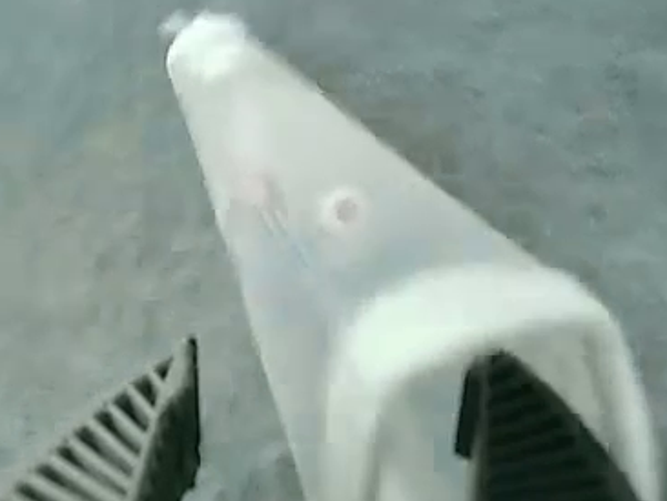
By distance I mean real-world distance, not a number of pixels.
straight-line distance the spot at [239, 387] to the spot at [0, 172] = 12.8 centimeters
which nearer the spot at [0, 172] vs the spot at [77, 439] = The spot at [77, 439]
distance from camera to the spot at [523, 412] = 10.7 centimeters
